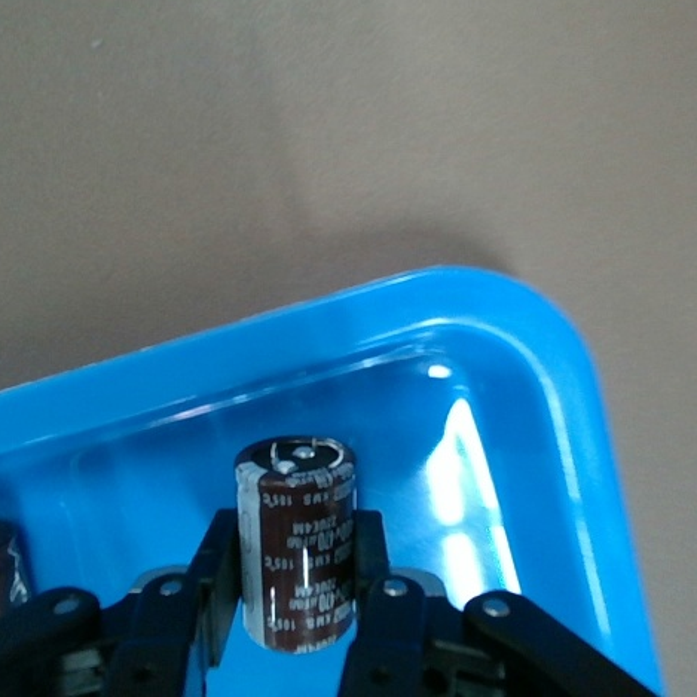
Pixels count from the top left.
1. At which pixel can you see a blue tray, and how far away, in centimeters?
553,333, 12.7 centimeters
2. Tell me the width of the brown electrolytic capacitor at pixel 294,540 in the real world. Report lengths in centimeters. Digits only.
2.7
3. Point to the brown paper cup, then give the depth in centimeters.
no brown paper cup in this image
